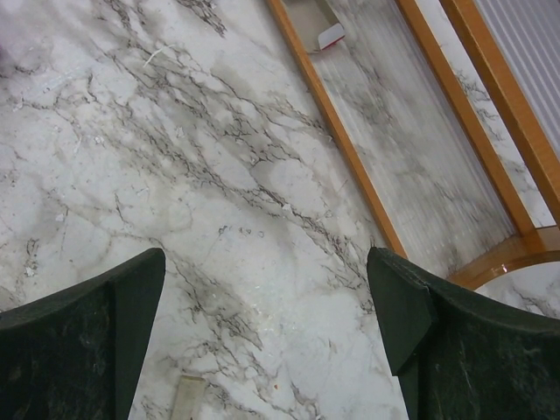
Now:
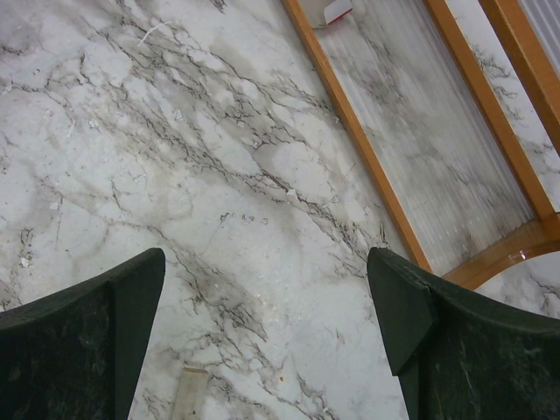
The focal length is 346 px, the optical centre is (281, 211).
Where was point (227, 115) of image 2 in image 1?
[226, 133]
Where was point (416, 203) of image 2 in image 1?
[404, 218]
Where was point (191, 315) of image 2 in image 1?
[189, 324]
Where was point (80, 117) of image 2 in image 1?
[87, 134]
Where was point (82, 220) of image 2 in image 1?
[86, 231]
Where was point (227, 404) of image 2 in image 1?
[223, 412]
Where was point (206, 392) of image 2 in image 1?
[202, 399]
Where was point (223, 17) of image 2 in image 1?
[224, 42]
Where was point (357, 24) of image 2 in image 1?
[349, 50]
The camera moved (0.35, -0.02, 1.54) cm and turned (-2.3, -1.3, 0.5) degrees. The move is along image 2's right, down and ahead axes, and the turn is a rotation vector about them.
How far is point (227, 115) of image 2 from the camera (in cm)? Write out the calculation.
Same point in image 1: (226, 133)
Lens distortion: small
Corrected for the turn = (226, 133) rotated by (2.3, 1.3, -0.5) degrees = (233, 119)
Disparity in x = 233 - 227 = 6 px, too small to triangulate
Depth by eye: about 31.4 cm
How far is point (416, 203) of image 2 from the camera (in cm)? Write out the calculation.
Same point in image 1: (404, 218)
Lens distortion: small
Corrected for the turn = (404, 218) rotated by (2.3, 1.3, -0.5) degrees = (413, 203)
Disparity in x = 413 - 416 = -3 px, too small to triangulate
Depth by eye: about 35.2 cm
